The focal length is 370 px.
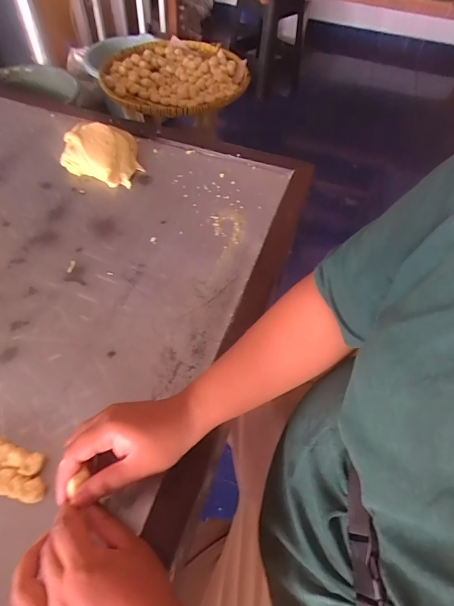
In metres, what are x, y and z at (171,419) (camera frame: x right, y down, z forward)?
(-0.054, 0.111, 0.352)

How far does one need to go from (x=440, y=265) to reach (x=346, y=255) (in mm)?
140

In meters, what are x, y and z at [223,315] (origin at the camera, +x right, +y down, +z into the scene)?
(-0.005, 0.017, 0.507)

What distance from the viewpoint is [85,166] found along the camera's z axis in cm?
64.8

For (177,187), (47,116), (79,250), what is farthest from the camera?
(47,116)

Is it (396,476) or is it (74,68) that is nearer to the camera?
(396,476)

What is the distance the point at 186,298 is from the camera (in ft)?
1.714

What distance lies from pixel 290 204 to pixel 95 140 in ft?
1.184

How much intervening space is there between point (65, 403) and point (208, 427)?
0.575 ft

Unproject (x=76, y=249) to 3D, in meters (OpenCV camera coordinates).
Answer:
(-0.231, -0.082, 0.564)

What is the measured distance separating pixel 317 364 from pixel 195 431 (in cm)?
14.5

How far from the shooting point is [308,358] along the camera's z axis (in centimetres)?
38.8

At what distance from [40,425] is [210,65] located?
5.198 feet

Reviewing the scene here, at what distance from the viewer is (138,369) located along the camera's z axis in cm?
45.5

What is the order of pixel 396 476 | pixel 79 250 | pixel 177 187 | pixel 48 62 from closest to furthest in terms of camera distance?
pixel 396 476, pixel 79 250, pixel 177 187, pixel 48 62

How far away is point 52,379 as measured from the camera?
1.438 ft

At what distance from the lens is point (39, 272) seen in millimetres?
531

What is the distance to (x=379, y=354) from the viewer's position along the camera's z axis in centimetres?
23.9

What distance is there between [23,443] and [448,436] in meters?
0.406

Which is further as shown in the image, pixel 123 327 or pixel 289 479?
pixel 123 327

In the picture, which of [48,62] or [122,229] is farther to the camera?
[48,62]

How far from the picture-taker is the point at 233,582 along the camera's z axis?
1.361 ft

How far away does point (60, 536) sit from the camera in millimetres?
298
